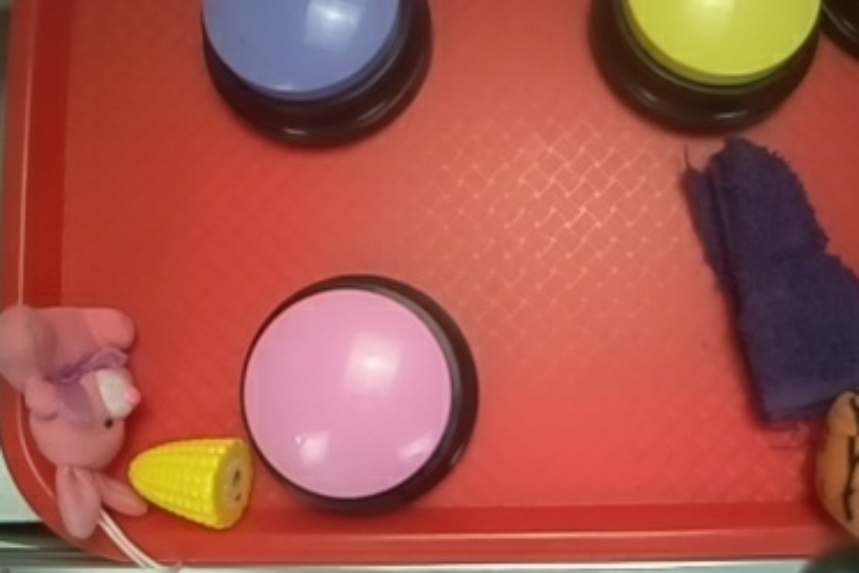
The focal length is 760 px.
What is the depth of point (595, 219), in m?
0.287
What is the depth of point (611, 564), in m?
0.274
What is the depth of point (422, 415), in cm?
25.4
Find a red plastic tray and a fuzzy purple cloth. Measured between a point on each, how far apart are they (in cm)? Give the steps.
Red plastic tray: pixel (519, 194), depth ≈ 28.7 cm
Fuzzy purple cloth: pixel (821, 337), depth ≈ 27.2 cm
Gap in the image plane ≈ 12.2 cm
Depth gap = 28.7 − 27.2 = 1.5 cm
Distance = √(gap in the image plane² + depth gap²) = √(12.2² + 1.5²) = 12.3 cm
